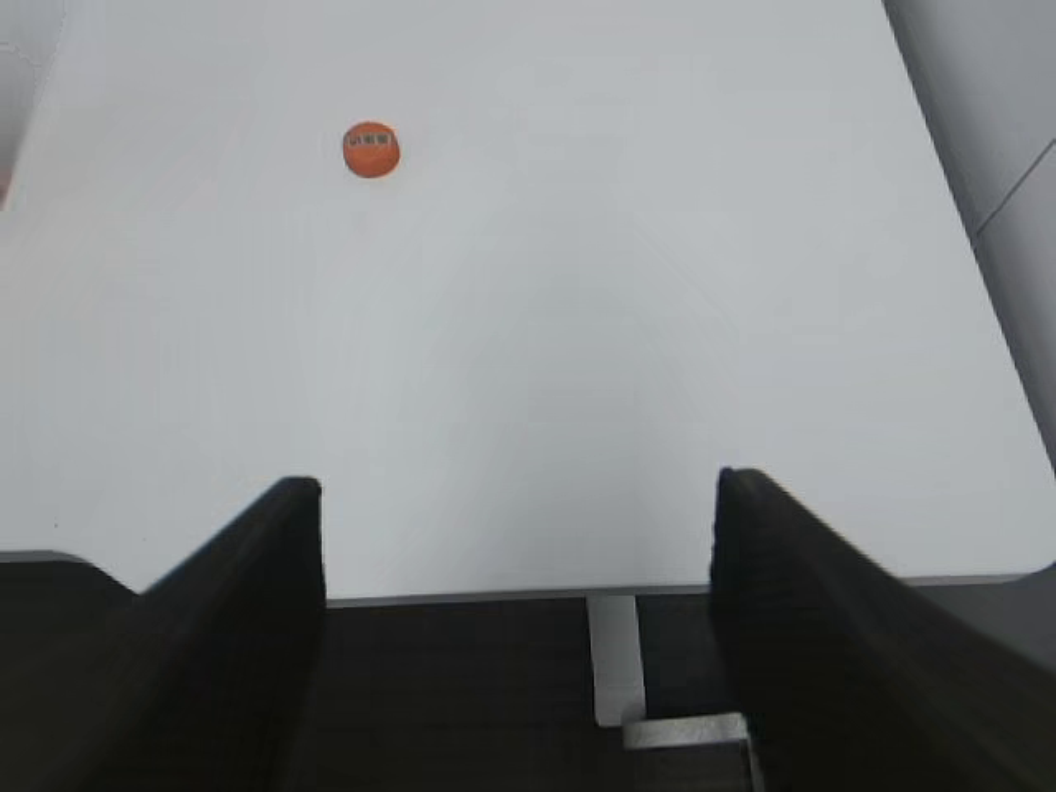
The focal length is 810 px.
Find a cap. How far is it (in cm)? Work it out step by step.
Location: (372, 147)
Edge pixels: (342, 149), (400, 149)
Size in pixels = 400 - 342 = 58 px
Physical size ≈ 3.1 cm
Depth = focal length × physical size / size in pixels = 810 × 3.1 / 58 = 43.3 cm
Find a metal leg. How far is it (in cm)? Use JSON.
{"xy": [614, 659], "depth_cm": 97.5}
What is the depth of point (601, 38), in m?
0.494
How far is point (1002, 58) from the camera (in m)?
0.473
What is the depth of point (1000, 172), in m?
0.472
